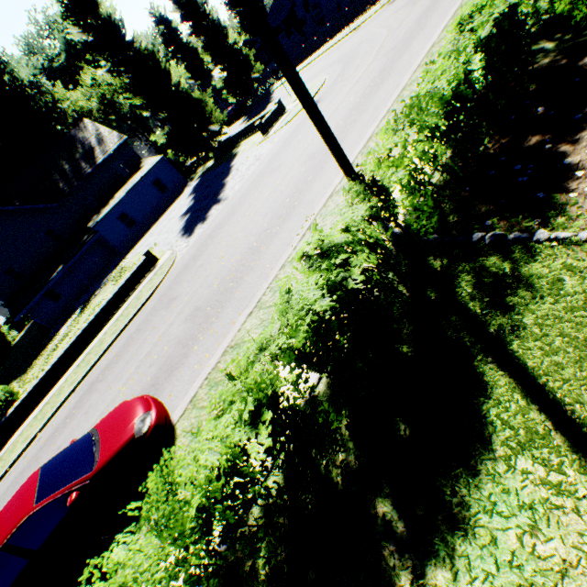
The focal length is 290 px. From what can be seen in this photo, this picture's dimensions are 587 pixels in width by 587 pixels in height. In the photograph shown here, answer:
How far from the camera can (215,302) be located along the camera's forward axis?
941 cm

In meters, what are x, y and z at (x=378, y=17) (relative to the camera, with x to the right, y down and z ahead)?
(6.43, -20.88, 22.23)

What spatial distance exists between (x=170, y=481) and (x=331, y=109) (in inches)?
649

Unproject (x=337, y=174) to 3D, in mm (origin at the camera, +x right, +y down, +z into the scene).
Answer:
(1436, -3914, 9672)

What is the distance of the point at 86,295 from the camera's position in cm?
2777

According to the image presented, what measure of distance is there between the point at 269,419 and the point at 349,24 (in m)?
38.1

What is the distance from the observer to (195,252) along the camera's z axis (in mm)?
14102

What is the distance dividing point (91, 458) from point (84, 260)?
32628mm

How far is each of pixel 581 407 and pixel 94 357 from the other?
642 inches

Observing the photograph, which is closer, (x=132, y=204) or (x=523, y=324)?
(x=523, y=324)

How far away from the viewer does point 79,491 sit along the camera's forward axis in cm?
522

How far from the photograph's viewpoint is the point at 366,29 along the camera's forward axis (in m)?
22.3

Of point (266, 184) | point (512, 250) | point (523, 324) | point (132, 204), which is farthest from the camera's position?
point (132, 204)

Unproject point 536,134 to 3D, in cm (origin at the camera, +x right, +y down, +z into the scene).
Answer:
(444, -291, 537)

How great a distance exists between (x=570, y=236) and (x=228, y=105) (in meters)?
70.2

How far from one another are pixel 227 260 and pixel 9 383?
2603 cm

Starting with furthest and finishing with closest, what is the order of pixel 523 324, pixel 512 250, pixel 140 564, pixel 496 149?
1. pixel 496 149
2. pixel 512 250
3. pixel 523 324
4. pixel 140 564

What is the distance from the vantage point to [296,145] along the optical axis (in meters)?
14.7

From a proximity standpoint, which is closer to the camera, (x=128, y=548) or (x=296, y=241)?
(x=128, y=548)

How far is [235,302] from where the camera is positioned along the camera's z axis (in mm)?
8617

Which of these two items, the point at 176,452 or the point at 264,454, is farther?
the point at 176,452

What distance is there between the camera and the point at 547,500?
263 cm

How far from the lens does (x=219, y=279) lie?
34.0ft
